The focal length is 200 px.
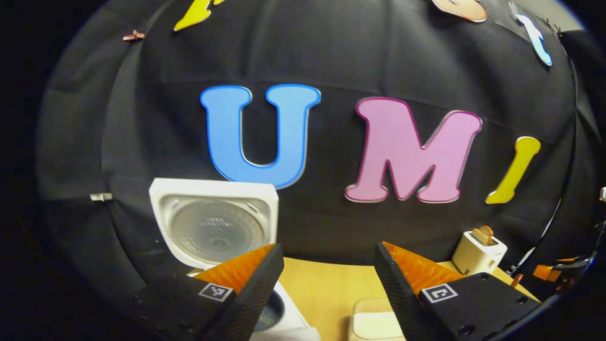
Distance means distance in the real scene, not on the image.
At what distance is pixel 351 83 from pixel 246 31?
333 mm

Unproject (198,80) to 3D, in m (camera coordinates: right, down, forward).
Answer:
(-0.309, -0.276, 0.455)

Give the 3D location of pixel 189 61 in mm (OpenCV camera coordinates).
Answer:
(-359, -356, 440)

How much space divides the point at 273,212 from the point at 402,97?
15.62 inches

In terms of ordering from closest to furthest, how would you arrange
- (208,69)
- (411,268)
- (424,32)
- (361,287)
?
(411,268)
(424,32)
(208,69)
(361,287)

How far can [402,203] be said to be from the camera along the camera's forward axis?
18.95 inches

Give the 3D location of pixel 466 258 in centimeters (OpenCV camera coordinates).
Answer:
(54.5, 37.2, 45.1)

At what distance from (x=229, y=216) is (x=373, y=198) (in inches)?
13.82

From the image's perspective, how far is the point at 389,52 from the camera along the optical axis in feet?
1.17

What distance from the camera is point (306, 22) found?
366mm

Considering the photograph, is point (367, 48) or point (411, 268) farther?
point (367, 48)

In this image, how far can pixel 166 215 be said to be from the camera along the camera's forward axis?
29.6 cm

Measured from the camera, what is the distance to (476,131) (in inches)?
14.19

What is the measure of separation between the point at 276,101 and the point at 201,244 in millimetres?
397

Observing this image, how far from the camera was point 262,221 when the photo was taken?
1.218ft

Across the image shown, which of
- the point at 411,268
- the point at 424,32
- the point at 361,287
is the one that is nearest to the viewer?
the point at 411,268

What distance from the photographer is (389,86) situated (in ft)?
1.26

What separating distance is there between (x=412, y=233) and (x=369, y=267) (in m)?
0.22

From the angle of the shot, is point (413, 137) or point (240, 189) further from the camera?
point (413, 137)

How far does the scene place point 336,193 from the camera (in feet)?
1.66

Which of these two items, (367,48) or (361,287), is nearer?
(367,48)

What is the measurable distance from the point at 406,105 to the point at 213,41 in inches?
22.23

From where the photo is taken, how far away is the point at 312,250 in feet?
1.98
